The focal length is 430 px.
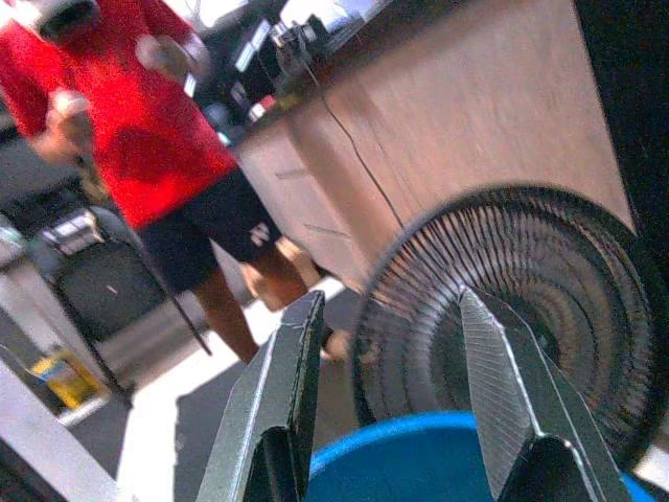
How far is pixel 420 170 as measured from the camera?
0.84 m

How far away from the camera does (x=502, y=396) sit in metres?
0.08

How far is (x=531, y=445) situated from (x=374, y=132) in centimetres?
89.3

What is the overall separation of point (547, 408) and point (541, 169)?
0.58 m

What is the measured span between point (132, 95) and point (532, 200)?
1004mm

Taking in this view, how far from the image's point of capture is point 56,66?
100.9 centimetres

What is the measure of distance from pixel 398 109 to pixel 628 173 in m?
0.42

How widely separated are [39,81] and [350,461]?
1154mm

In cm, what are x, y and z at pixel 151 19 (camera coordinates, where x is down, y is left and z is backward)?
(-58.5, 46.5, -106.2)

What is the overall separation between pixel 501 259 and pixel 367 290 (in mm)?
130

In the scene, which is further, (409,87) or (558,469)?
(409,87)

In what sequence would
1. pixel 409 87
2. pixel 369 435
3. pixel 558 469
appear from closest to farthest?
1. pixel 558 469
2. pixel 369 435
3. pixel 409 87

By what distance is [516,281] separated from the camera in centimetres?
40.9

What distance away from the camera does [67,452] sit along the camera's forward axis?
106.9cm

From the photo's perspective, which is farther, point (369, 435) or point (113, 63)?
point (113, 63)

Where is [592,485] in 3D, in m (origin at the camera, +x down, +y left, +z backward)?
(0.034, -0.037, -0.063)

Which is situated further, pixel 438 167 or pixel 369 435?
pixel 438 167

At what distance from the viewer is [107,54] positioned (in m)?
1.02

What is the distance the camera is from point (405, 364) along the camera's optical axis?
0.41 meters

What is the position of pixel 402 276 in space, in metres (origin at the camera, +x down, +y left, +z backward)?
(0.022, -0.062, -0.404)

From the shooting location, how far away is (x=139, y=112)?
3.462ft

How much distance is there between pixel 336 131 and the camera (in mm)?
1068

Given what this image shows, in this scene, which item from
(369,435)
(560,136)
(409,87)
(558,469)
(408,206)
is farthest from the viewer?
(408,206)
